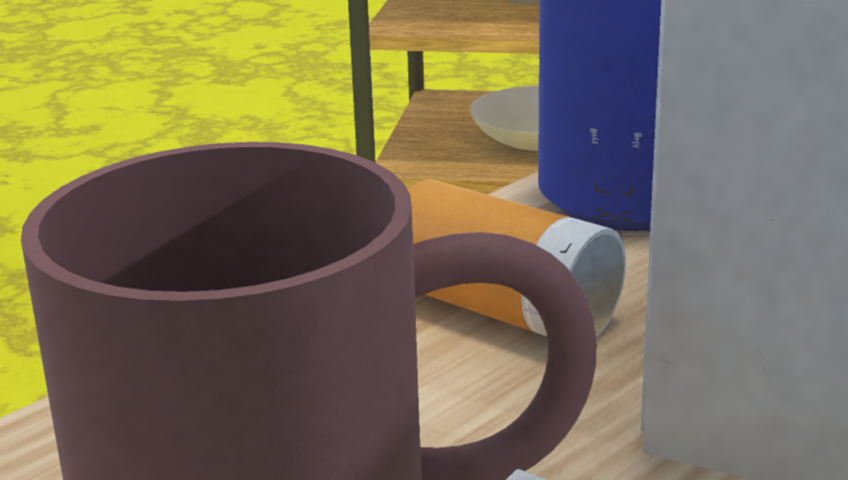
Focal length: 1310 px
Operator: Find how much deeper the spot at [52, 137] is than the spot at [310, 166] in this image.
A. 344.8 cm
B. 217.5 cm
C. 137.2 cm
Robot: B
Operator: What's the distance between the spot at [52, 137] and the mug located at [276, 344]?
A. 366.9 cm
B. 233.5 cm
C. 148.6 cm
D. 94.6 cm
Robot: B
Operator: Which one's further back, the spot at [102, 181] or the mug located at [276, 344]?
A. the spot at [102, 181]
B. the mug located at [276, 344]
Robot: A
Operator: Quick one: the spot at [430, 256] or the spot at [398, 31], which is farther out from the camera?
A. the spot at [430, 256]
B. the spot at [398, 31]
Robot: B
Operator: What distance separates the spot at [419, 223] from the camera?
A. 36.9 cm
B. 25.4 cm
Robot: A
